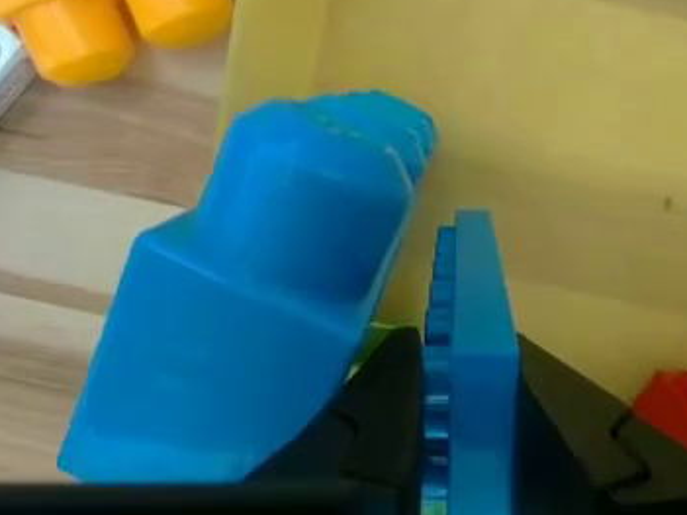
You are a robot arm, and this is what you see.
[request] What distance is pixel <155, 192> from the camera at in metres?
[reply] Approximately 0.215m
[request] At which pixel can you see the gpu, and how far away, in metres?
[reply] Not visible
